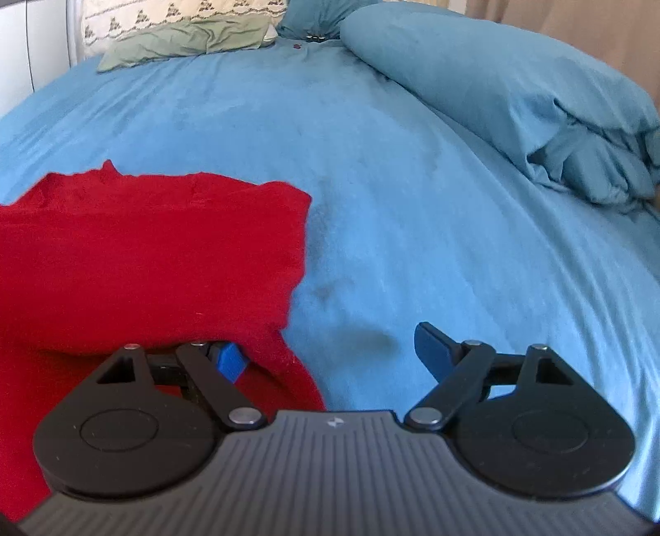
**Question:** distance from camera to point (378, 433) in inches? Reply in plain English.
**Answer:** The depth at point (378, 433) is 2.1 inches.

**Question:** I want to know how far point (496, 337) is from the camera. I need it in inches. Reply in plain English.
**Answer:** The depth at point (496, 337) is 6.3 inches.

**Question:** What's the range from the camera to point (429, 344) in inches? Reply in plain English.
**Answer:** In camera coordinates, point (429, 344) has a depth of 4.4 inches.

